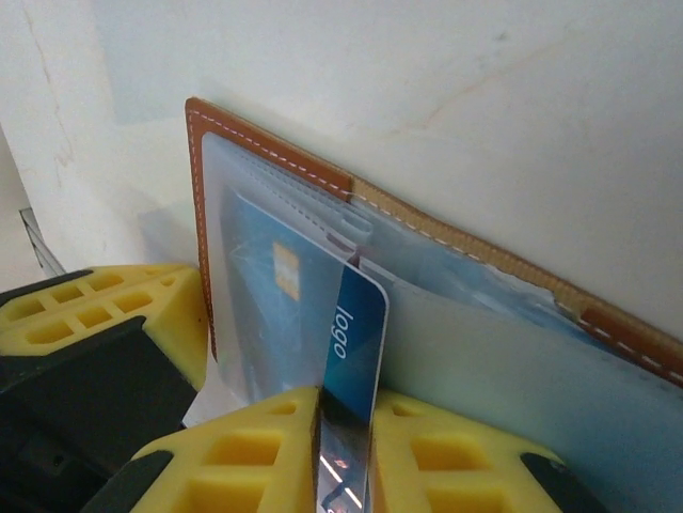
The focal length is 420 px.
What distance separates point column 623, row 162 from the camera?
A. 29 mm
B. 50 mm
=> B.
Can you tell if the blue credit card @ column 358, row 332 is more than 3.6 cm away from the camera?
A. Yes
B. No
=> A.
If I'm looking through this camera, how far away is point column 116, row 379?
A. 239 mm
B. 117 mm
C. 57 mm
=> B.
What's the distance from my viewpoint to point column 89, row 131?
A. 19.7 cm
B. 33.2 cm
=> A.
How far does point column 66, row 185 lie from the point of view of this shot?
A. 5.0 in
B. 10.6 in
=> B.
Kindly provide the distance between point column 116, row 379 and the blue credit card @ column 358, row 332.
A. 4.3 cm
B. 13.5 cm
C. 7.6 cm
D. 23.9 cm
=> C.
